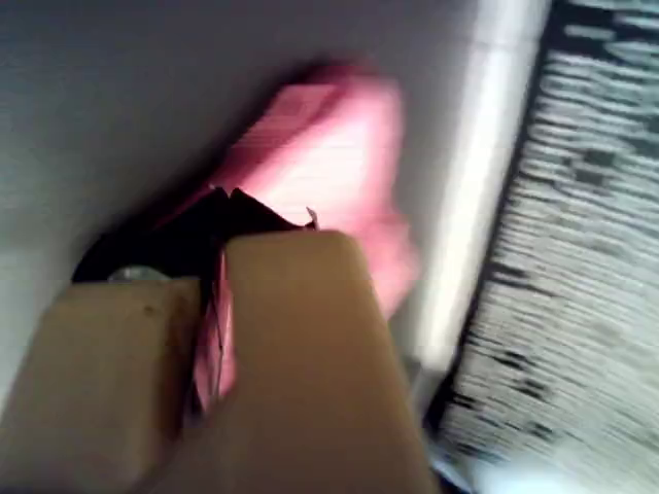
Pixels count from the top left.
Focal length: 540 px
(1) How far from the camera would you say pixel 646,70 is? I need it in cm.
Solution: Approximately 48.8 cm.
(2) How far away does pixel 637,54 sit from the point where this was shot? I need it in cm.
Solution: Somewhere near 48.3 cm.
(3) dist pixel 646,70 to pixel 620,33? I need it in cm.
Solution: approx 4.2 cm
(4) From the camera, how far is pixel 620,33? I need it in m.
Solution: About 0.480 m from the camera.
